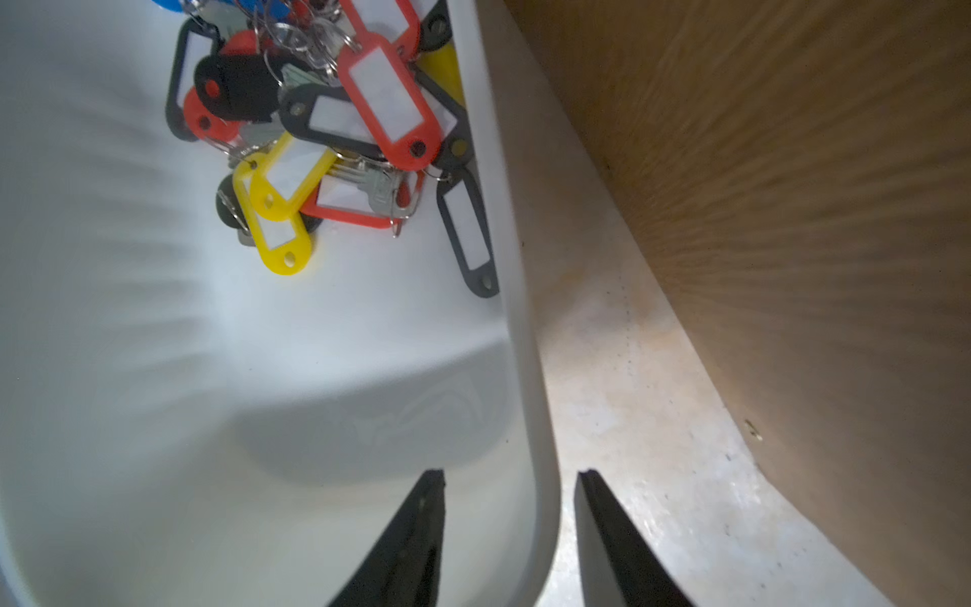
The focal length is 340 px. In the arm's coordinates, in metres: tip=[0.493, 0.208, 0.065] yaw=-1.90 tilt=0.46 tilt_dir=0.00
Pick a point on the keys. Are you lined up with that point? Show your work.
Keys: pixel (336, 131)
Spot straight below the gripper: (516, 423)
Gap right in the image ≈ -0.064 m
Gap up in the image ≈ 0.106 m
Image right, in the arm's axes = (cos(yaw), sin(yaw)) = (cos(-1.90), sin(-1.90)) = (-0.323, -0.946)
Image up, in the arm's axes = (-sin(yaw), cos(yaw)) = (0.946, -0.323)
Move = gap right * image right + gap up * image up = -0.064 * (-0.323, -0.946) + 0.106 * (0.946, -0.323) = (0.121, 0.026) m
Target = tip + move = (0.493, 0.208) + (0.121, 0.026) = (0.614, 0.234) m
Length of the move = sqrt(0.121^2 + 0.026^2) = 0.124 m
Lined up (within 0.02 m)? 0.124 >= 0.02, so no
